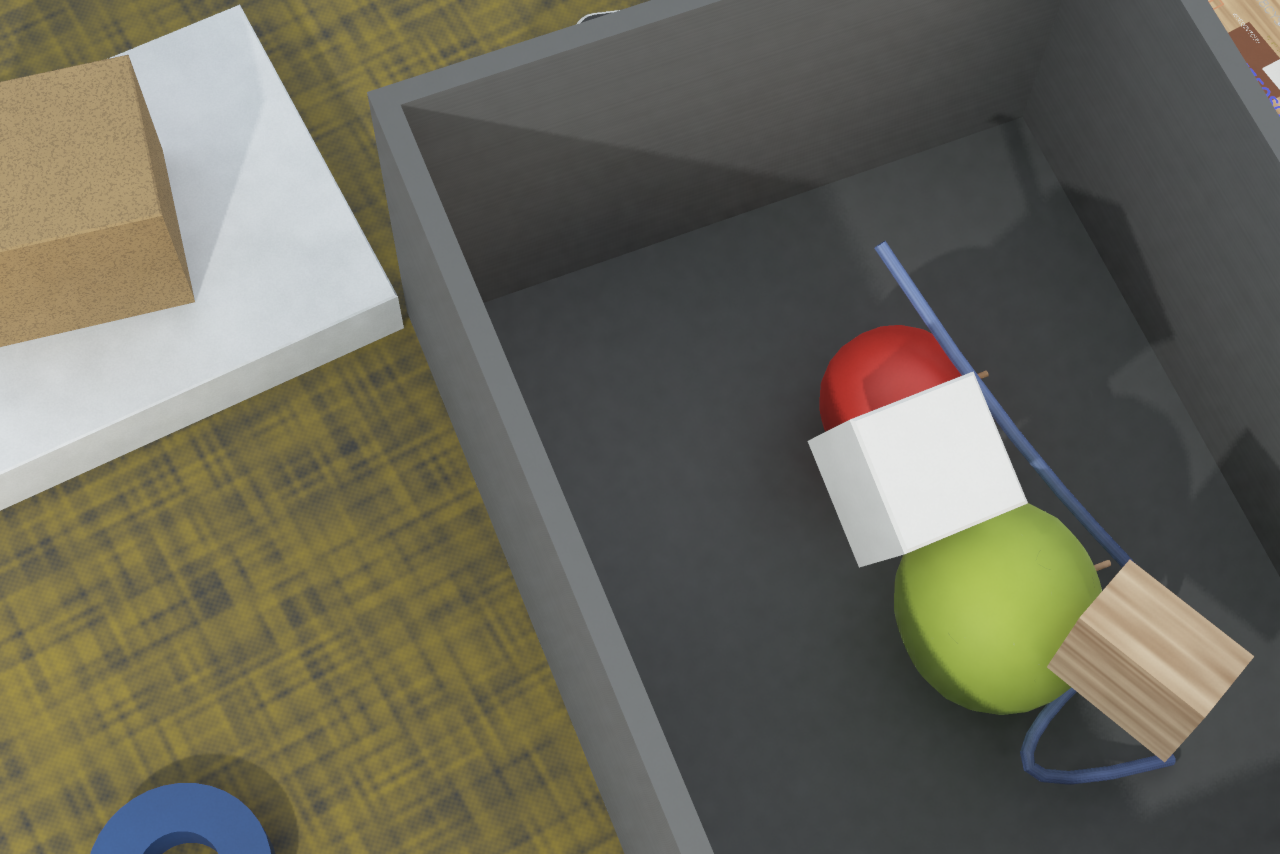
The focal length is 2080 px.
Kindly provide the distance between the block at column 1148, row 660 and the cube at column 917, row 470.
Approximately 10.1 centimeters

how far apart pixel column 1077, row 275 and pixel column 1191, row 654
Approximately 24.1 centimeters

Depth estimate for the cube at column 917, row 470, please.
Approximately 72.2 centimeters

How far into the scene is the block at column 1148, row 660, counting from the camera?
Approximately 71.0 centimeters

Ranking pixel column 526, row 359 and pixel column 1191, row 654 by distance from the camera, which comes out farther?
Pixel column 526, row 359

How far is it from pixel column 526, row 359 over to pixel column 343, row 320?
Approximately 8.0 centimeters

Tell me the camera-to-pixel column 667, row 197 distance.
Approximately 87.5 centimeters

